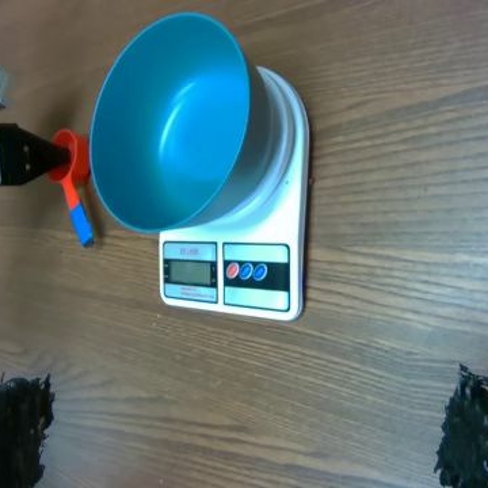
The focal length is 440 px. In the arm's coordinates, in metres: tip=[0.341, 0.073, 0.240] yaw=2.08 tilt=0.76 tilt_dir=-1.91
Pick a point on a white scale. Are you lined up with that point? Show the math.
White scale: pixel (232, 258)
Spot straight below the gripper: (443, 329)
Gap right in the picture ≈ -0.167 m
Gap up in the picture ≈ 0.054 m
Picture right, in the arm's axes = (cos(yaw), sin(yaw)) = (cos(2.08), sin(2.08)) = (-0.487, 0.873)
Picture up, in the arm's axes = (-sin(yaw), cos(yaw)) = (-0.873, -0.487)
Move = gap right × picture right + gap up × picture up = -0.167 × (-0.487, 0.873) + 0.054 × (-0.873, -0.487) = (0.034, -0.172) m
Goal = tip + move = (0.341, 0.073) + (0.034, -0.172) = (0.375, -0.099) m
Length of the move = √(0.034² + (-0.172)²) = 0.175 m
Lined up (within 0.02 m)? 0.175 ≥ 0.02, so no
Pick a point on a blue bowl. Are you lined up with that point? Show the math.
Blue bowl: pixel (180, 121)
Spot straight below the gripper: (443, 329)
Gap right in the picture ≈ -0.211 m
Gap up in the picture ≈ 0.181 m
Picture right, in the arm's axes = (cos(yaw), sin(yaw)) = (cos(2.08), sin(2.08)) = (-0.487, 0.873)
Picture up, in the arm's axes = (-sin(yaw), cos(yaw)) = (-0.873, -0.487)
Move = gap right × picture right + gap up × picture up = -0.211 × (-0.487, 0.873) + 0.181 × (-0.873, -0.487) = (-0.055, -0.272) m
Goal = tip + move = (0.341, 0.073) + (-0.055, -0.272) = (0.286, -0.199) m
Length of the move = √((-0.055)² + (-0.272)²) = 0.278 m
Lined up (within 0.02 m)? 0.278 ≥ 0.02, so no
